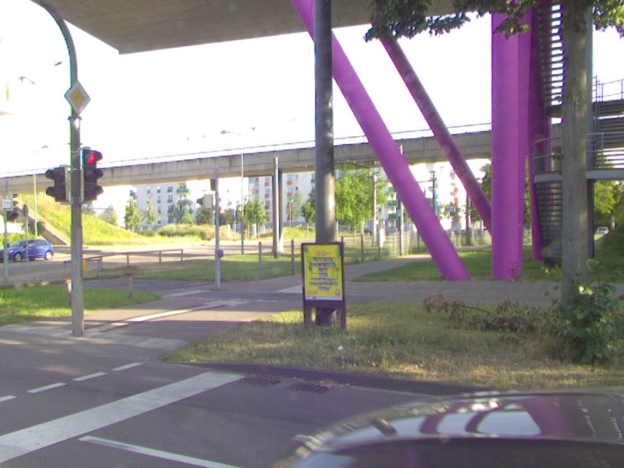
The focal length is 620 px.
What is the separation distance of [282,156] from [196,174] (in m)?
7.31

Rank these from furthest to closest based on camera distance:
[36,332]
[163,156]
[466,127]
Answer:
1. [163,156]
2. [466,127]
3. [36,332]

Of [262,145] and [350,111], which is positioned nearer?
[350,111]

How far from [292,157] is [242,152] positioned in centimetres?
356

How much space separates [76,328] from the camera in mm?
9773

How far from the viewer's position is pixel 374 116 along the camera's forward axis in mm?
20246

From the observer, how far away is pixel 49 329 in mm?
10241

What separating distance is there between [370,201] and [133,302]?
1949 inches

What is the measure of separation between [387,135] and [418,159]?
72.8 ft

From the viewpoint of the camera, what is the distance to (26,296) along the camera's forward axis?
14.7 m

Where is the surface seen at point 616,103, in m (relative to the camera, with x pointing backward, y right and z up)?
(-26.70, 11.66, 4.87)

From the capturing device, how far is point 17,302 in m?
13.6

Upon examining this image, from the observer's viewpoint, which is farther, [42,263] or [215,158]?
[215,158]

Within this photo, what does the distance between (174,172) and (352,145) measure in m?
14.7

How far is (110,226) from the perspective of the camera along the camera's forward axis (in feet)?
239

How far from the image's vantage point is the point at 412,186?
778 inches

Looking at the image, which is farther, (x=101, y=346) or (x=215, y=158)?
(x=215, y=158)

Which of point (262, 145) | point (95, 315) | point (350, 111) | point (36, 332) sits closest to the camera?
point (36, 332)

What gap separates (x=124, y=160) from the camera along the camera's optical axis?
167ft

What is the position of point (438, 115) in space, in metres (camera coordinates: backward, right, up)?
(-32.39, 6.09, 5.62)

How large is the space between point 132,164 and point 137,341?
142 feet

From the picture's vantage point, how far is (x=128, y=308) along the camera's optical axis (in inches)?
519

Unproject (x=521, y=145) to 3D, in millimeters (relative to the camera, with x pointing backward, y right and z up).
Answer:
(-20796, 6368, 2623)
